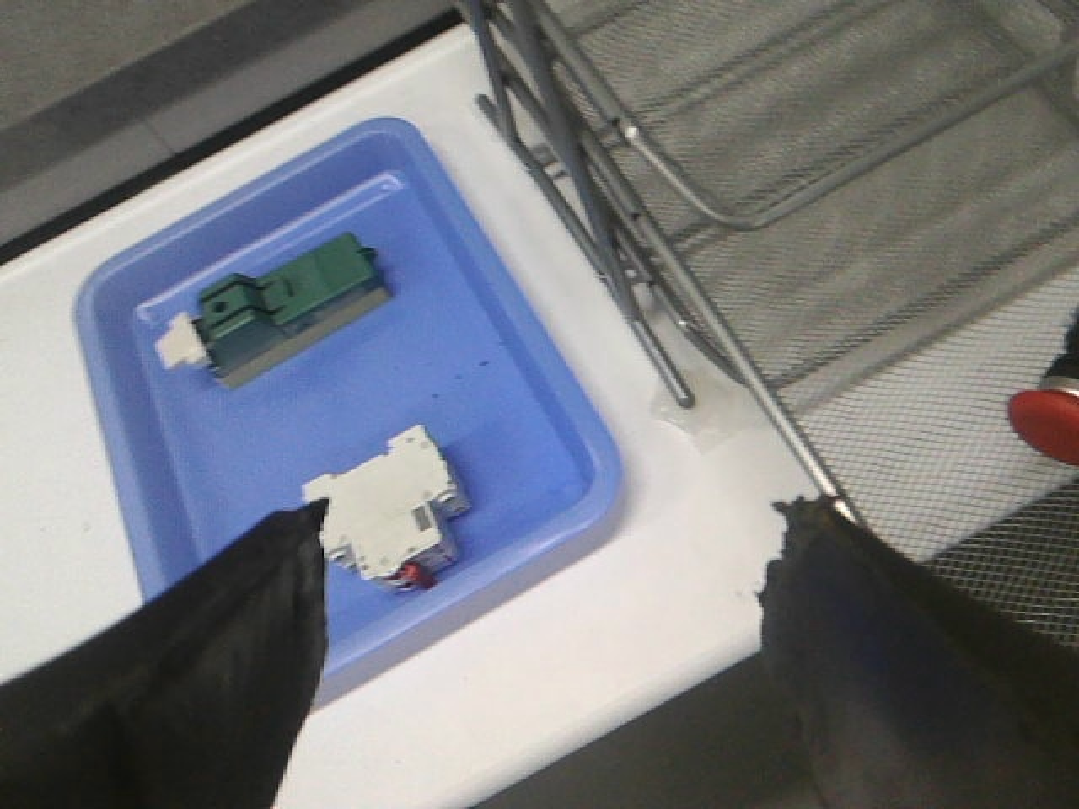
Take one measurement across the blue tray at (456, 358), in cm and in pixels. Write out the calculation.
Actual size ≈ 25.4 cm
Opposite edges: (128, 532), (525, 304)
Apparent size = √((525 - 128)² + (532 - 304)²) = 458 px
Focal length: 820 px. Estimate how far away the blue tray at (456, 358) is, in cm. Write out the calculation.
Depth = focal length × actual size / apparent size = 820 × 25.4 / 458 = 45.5 cm
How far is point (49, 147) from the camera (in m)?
0.564
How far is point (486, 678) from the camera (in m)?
0.414
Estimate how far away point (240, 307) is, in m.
0.489
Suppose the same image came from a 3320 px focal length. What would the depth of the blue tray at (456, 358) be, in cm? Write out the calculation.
Depth = focal length × actual size / apparent size = 3320 × 25.4 / 458 = 184.1 cm
